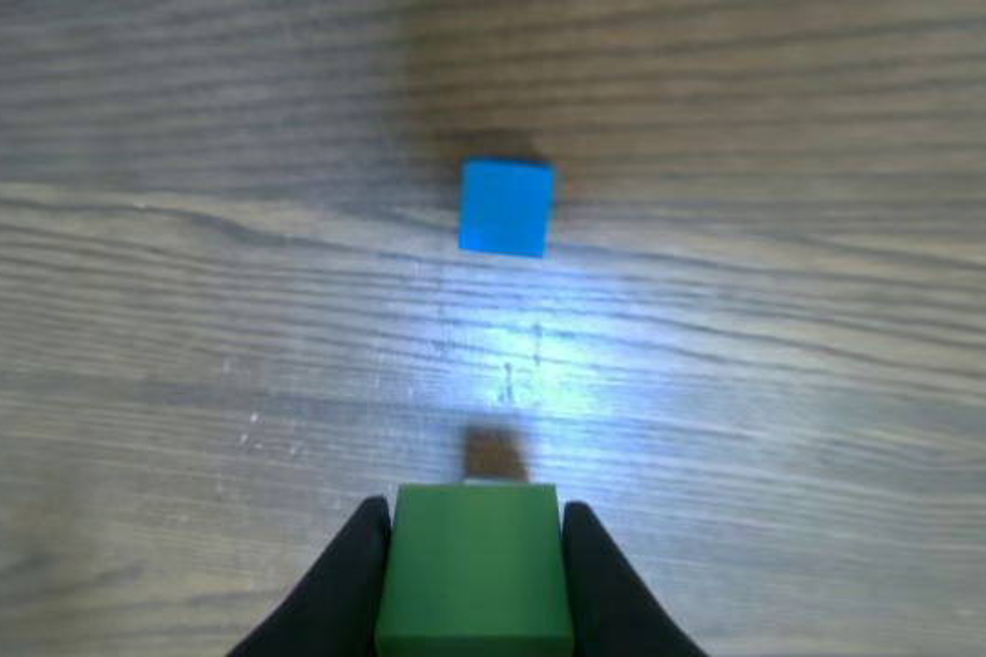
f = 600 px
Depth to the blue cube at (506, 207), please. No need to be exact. 18 centimetres
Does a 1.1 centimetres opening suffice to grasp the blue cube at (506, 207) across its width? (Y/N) N
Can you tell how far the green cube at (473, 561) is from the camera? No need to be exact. 8 centimetres
